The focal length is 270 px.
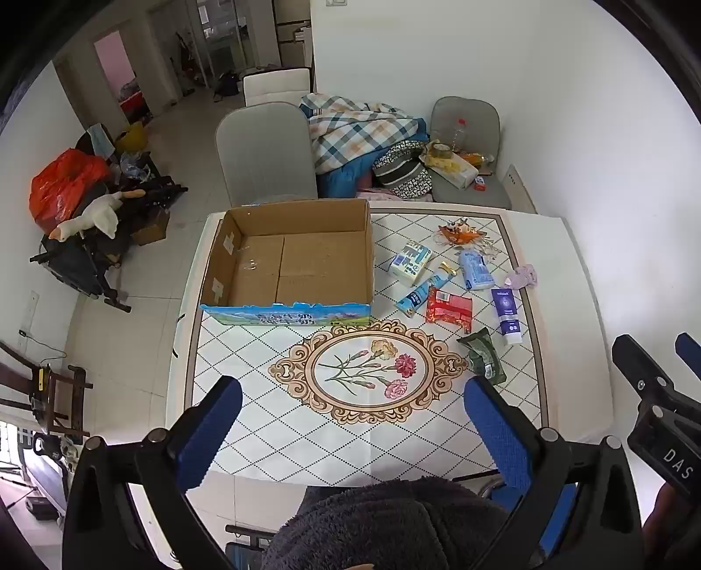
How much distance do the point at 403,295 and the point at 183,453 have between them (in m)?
0.53

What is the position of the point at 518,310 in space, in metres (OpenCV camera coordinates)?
(0.390, 0.029, 0.547)

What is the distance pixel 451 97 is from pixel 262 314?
124.3 centimetres

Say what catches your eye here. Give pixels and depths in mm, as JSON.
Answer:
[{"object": "white-and-blue tissue pack", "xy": [411, 262], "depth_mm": 549}, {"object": "red snack packet", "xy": [450, 309], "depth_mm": 524}, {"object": "slim blue stick packet", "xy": [414, 299], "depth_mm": 538}, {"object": "floral medallion", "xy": [368, 371], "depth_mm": 500}]

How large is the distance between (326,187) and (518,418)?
1.16m

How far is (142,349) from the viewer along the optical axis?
1207 mm

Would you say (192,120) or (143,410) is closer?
(143,410)

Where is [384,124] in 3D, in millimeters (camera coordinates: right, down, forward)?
(133, -724, 949)

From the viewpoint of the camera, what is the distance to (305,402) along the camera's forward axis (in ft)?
1.56

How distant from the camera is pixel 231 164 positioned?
884 mm

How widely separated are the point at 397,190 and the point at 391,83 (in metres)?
0.53

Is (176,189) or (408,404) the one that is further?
(176,189)

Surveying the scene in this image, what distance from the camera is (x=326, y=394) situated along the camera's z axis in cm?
48.2

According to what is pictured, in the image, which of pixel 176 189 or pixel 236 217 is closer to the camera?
pixel 236 217

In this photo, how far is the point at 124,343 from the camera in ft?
3.99

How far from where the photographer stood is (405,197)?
3.796ft

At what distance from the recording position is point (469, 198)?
3.501 feet

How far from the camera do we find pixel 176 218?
161.1 centimetres
